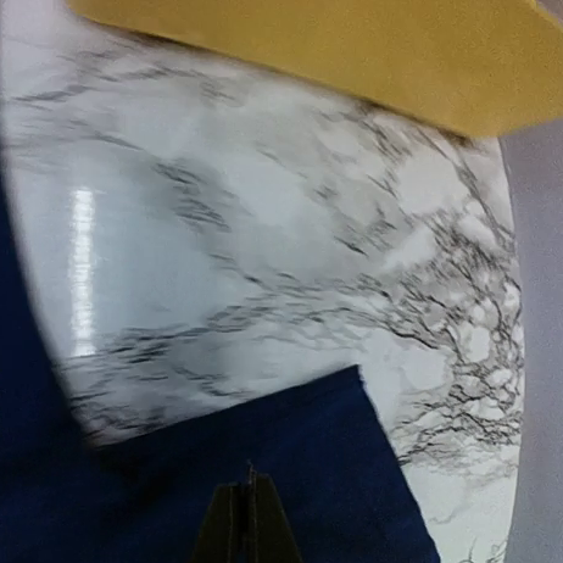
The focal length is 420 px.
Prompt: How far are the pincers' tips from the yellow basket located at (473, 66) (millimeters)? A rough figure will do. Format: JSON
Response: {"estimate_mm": 188}

